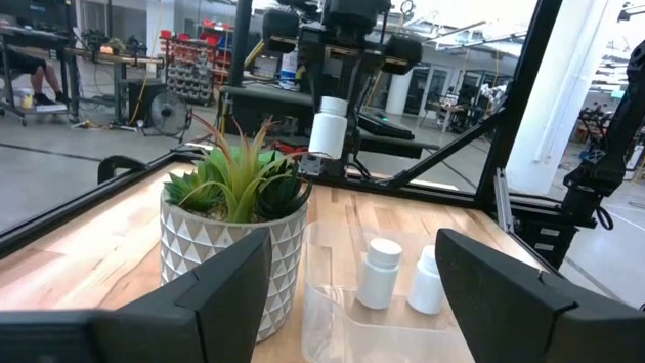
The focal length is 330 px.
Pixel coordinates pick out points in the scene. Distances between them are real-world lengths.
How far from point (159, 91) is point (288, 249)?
4004mm

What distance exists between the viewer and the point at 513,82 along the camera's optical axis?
0.72 meters

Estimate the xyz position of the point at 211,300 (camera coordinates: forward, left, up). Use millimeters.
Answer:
(62, 21, -22)

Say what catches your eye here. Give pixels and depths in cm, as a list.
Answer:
- white patterned pot (286,258): 30.0 cm
- cap (333,106): 38.9 cm

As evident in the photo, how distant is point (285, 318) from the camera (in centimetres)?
33.8

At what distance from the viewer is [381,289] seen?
0.38 metres

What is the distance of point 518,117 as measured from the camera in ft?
2.42

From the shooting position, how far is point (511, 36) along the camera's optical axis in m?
4.21

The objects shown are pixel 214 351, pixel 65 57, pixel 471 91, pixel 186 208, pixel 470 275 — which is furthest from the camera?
pixel 471 91

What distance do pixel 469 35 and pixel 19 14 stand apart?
5009 mm

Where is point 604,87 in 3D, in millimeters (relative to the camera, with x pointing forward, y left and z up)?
(3582, -3096, 1028)

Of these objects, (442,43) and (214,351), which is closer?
(214,351)

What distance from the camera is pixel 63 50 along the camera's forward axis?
3.44 m

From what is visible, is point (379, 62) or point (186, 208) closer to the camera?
point (186, 208)

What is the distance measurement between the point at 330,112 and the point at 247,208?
0.18 metres

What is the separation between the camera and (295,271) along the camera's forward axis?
0.33 meters

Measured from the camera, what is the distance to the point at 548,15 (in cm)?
65.3

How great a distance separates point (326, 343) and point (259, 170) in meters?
0.16
